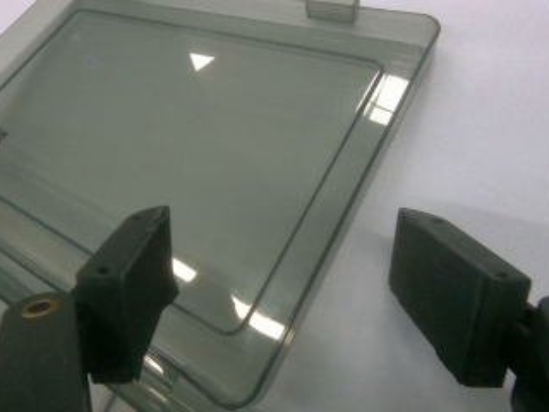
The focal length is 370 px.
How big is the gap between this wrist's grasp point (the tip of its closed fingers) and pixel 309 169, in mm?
21

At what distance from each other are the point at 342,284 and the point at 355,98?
67mm

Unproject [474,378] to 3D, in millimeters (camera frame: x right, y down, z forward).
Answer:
(36, 31, 69)

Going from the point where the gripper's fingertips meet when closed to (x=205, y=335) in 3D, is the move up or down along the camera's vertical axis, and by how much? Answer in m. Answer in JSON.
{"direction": "down", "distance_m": 0.029}

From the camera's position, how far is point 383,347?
110 millimetres

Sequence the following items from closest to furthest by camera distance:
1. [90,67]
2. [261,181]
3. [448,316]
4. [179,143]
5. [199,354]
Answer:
[448,316]
[199,354]
[261,181]
[179,143]
[90,67]

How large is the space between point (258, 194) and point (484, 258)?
0.07 meters

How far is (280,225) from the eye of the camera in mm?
111

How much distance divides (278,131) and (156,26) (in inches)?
3.83

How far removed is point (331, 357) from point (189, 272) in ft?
0.16

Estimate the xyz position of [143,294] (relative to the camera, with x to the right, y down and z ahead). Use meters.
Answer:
(-0.026, 0.018, 0.073)

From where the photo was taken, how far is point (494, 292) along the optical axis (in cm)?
6.4

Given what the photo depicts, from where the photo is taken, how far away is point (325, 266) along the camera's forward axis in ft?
0.36

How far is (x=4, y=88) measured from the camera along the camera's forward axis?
0.622 ft

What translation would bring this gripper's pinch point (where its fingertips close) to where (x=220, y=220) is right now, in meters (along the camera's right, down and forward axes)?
(-0.018, -0.002, 0.007)

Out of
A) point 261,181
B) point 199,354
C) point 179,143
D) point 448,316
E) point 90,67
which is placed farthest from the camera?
point 90,67

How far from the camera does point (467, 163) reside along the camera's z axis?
0.12m

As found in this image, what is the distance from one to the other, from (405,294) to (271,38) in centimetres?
11.6

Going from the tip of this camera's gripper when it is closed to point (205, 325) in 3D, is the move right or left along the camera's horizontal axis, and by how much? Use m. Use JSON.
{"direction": "left", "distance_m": 0.020}

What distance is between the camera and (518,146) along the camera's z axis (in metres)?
0.12

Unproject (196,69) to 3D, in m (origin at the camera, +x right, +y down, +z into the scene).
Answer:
(-0.034, -0.060, 0.161)

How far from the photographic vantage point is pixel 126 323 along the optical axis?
0.07 m

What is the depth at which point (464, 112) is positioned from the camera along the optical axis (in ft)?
0.41

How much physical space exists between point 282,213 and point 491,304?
6.1 cm

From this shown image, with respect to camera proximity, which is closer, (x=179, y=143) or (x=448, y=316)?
(x=448, y=316)

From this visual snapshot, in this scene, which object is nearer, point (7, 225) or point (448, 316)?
point (448, 316)

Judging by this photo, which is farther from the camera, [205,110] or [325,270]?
[205,110]
